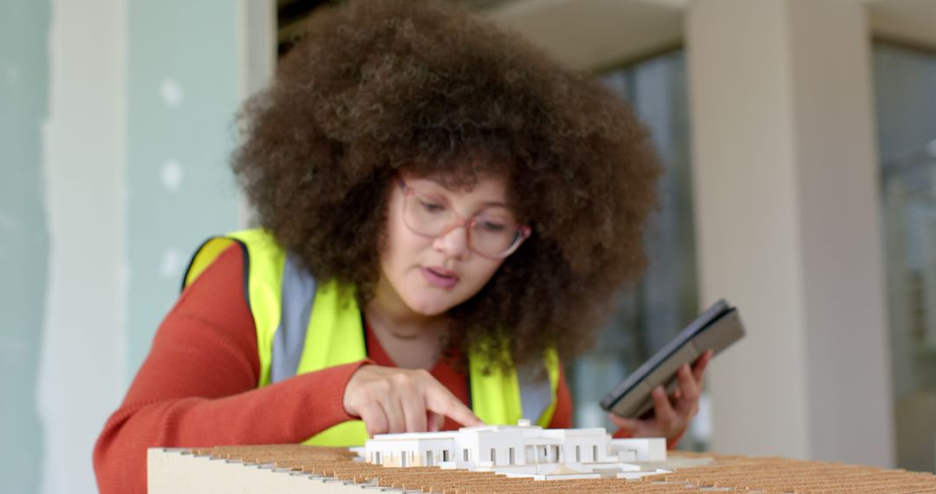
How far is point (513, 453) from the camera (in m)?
1.496
